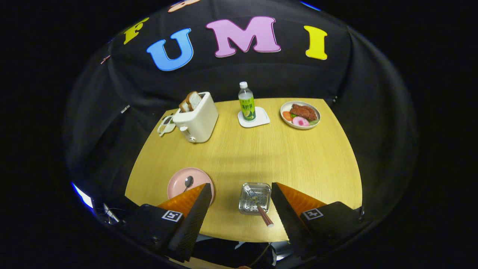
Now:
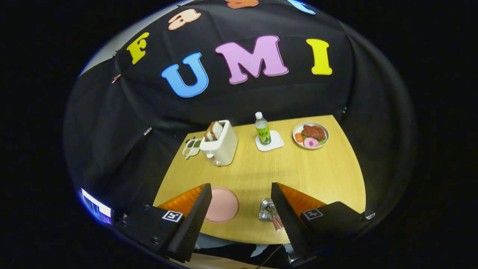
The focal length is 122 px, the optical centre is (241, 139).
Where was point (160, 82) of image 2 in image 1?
[143, 57]
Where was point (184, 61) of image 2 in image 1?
[172, 36]
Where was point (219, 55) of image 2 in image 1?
[209, 30]
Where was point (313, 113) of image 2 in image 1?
[303, 95]
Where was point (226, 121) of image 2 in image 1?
[206, 93]
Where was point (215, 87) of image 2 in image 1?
[199, 61]
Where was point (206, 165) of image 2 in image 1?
[181, 143]
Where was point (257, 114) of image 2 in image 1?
[242, 83]
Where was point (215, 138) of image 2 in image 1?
[191, 109]
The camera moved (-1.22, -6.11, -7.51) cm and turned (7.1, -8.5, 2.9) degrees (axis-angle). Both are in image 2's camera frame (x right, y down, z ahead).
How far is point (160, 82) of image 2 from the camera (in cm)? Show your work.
In image 1: (143, 57)
Lens distortion: too large to triangulate
Depth: about 64.1 cm
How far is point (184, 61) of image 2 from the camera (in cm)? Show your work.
In image 1: (172, 36)
Lens distortion: too large to triangulate
Depth: about 53.3 cm
